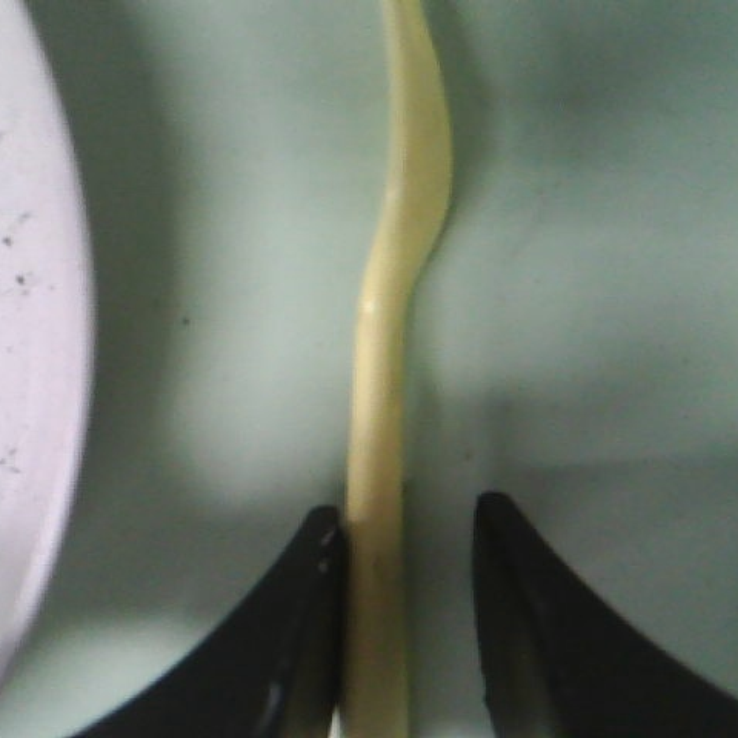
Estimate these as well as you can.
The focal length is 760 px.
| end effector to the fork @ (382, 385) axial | 0.6 cm |
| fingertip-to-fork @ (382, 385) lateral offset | left by 0.6 cm |
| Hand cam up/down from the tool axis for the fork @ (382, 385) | up |
